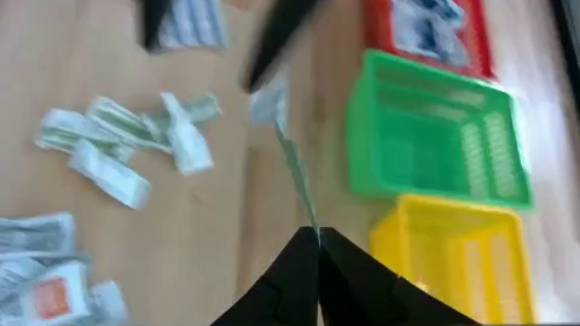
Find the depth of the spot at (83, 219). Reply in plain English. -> Along the camera's viewing axis, the spot at (83, 219) is 24.3 cm out.
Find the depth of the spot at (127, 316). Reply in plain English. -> Along the camera's viewing axis, the spot at (127, 316) is 23.2 cm out.
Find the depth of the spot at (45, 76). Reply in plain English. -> Along the camera's viewing axis, the spot at (45, 76) is 26.6 cm out.
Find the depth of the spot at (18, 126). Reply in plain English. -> Along the camera's viewing axis, the spot at (18, 126) is 24.9 cm out.
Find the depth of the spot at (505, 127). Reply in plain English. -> Along the camera's viewing axis, the spot at (505, 127) is 34.8 cm out.
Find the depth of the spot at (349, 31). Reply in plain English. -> Along the camera's viewing axis, the spot at (349, 31) is 38.6 cm out.
